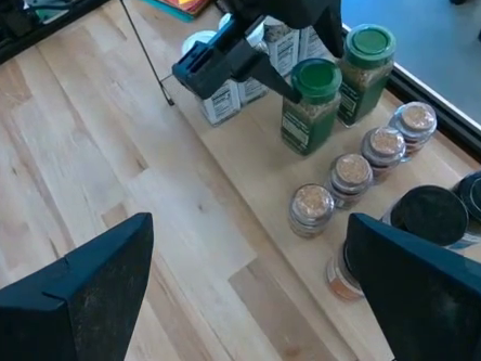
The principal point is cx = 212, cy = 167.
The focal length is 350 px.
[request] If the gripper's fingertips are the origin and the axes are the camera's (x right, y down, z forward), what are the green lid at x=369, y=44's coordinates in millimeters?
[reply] (126, -129, 207)
